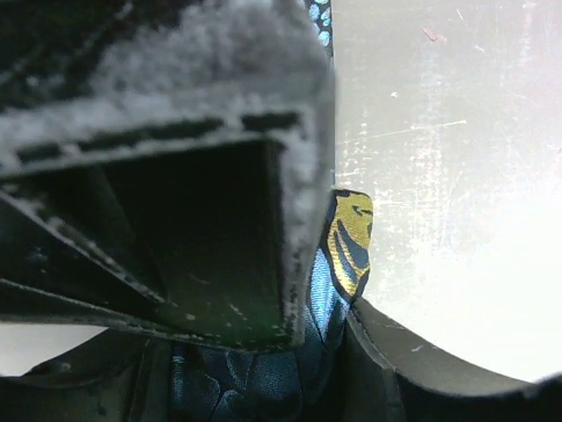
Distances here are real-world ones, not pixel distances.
- pixel (453, 217) to pixel (525, 355) dist: 2.3 in
- viewer distance to pixel (384, 293): 6.3 in
- pixel (352, 179) z-depth: 6.0 in
- pixel (539, 270) distance from lens: 6.4 in
